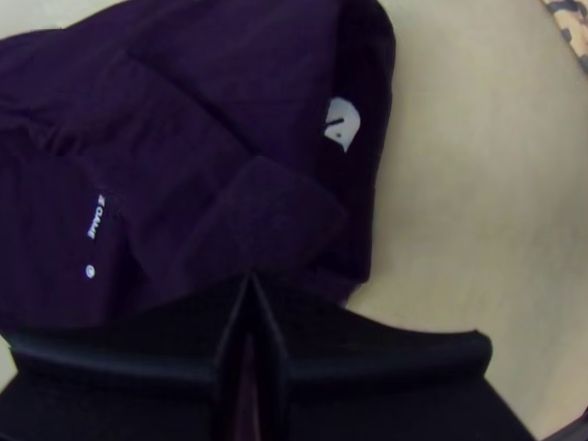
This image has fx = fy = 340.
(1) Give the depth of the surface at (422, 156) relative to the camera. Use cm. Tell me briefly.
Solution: The distance between the lens and the surface at (422, 156) is 20.6 cm.
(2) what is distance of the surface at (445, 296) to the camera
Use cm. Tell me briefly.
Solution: From the lens, the surface at (445, 296) is about 19.9 cm away.
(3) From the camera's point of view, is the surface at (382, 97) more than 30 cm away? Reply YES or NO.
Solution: NO
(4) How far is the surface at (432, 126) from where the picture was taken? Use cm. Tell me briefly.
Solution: From where the picture was taken, the surface at (432, 126) is about 20.6 cm away.
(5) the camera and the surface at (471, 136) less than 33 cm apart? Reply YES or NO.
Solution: YES
